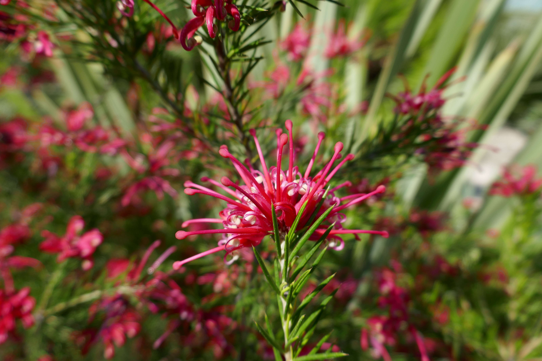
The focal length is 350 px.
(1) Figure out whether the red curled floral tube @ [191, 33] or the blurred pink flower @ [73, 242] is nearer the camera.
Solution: The red curled floral tube, by the look of it.
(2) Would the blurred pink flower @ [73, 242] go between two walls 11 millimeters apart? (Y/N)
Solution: N
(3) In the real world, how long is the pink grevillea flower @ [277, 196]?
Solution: I'd put the pink grevillea flower @ [277, 196] at 55 millimeters.
